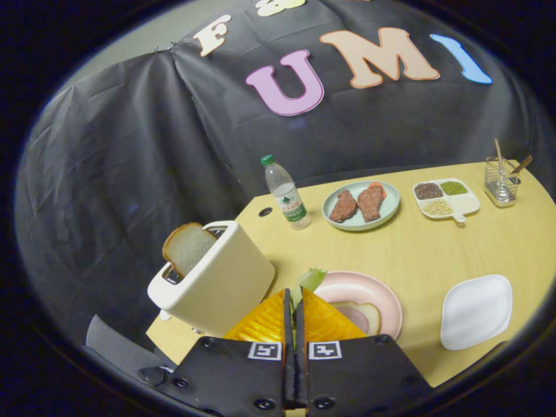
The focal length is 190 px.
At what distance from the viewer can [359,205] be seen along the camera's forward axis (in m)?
0.471

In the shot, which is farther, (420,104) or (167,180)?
(167,180)

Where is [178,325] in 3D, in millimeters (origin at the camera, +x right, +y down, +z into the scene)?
(-271, 340, 349)

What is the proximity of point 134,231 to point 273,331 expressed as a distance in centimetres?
84.0

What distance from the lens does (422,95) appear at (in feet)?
1.315

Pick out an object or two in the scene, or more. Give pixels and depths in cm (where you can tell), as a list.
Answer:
- pink plate [379, 292]: 23.9 cm
- utensil holder [501, 180]
- white tray [475, 313]
- wooden table [431, 249]: 26.7 cm
- toaster [216, 278]: 27.2 cm
- leafy greens [310, 279]

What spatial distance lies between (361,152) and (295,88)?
406mm

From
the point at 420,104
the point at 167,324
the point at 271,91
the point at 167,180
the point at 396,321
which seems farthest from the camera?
the point at 167,180

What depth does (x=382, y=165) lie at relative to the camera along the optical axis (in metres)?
0.663

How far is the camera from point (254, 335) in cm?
7.7

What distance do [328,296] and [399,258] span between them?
0.523 ft

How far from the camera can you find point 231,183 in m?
0.985

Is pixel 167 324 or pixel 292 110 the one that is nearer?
pixel 167 324

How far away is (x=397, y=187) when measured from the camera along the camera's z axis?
50.6 centimetres

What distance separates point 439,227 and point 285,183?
38.4 centimetres

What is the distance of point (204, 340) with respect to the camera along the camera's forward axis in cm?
6.3

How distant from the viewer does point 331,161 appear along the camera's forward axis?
0.755 m

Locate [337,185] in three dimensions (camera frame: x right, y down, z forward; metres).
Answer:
(0.220, -0.100, 0.683)
